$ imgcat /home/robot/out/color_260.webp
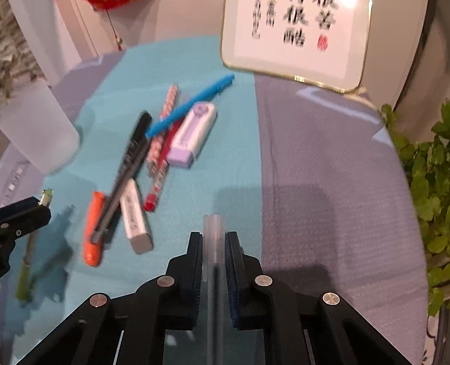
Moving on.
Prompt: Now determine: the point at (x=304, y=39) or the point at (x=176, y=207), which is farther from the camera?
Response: the point at (x=304, y=39)

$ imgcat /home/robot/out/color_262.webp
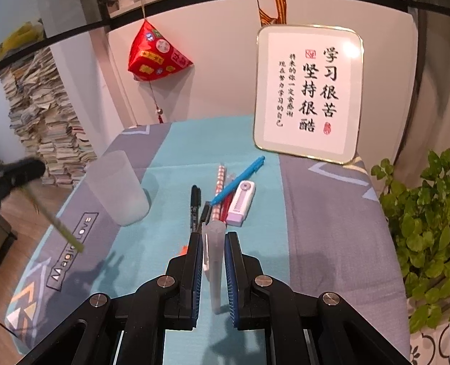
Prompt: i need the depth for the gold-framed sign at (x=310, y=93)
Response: 0.336 metres

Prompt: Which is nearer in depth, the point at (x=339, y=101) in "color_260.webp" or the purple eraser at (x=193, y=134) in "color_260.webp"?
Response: the purple eraser at (x=193, y=134) in "color_260.webp"

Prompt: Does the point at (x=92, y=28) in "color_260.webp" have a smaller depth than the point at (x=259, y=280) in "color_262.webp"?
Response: no

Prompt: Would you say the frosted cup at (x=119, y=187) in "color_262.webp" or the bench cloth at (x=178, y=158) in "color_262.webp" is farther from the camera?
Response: the bench cloth

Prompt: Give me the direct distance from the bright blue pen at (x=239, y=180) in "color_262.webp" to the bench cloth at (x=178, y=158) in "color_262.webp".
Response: 0.152 metres

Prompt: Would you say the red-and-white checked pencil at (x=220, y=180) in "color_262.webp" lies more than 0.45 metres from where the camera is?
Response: no

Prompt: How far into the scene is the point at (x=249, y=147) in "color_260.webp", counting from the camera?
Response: 0.200 metres

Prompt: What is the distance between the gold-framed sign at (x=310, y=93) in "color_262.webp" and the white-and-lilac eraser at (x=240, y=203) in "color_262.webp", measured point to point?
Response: 0.222 metres

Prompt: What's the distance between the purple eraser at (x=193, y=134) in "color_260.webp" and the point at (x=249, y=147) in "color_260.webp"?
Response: 0.052 metres

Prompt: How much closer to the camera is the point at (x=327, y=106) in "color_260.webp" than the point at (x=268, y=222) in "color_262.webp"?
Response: 0.067 metres

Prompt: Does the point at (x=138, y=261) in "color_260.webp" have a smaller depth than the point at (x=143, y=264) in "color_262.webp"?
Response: yes

